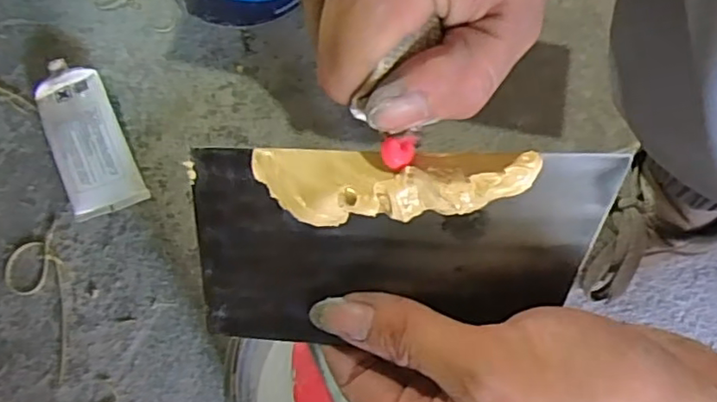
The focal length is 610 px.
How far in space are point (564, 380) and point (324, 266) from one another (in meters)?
0.090

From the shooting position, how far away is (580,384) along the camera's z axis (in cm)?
16.6

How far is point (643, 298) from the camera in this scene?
1.571 feet

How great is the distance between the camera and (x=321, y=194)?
0.200m

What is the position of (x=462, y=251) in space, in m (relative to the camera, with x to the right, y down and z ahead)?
(0.036, 0.017, 0.210)

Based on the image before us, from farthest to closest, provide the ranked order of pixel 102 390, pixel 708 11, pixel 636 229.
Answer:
pixel 102 390
pixel 636 229
pixel 708 11

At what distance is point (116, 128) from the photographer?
49.6 centimetres

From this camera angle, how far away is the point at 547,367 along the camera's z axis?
17.0 centimetres

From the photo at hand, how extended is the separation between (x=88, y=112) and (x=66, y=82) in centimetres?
3.3

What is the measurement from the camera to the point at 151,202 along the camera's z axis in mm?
491

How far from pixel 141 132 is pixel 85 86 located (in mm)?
57

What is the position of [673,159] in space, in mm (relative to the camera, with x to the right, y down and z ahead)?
(178, -24, 344)

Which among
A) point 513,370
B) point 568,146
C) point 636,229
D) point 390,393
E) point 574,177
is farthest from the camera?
point 568,146

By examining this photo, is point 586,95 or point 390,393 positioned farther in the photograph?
point 586,95

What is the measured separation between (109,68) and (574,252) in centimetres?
45.2

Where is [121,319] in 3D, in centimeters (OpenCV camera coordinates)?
(-18.0, 9.0, 46.2)

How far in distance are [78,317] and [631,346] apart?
41.2cm

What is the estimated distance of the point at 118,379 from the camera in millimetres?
448

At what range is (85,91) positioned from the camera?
1.641ft

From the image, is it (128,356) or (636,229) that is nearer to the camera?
(636,229)

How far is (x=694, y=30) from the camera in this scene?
254 millimetres

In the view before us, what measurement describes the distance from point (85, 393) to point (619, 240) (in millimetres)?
389

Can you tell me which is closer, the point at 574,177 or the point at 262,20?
the point at 574,177
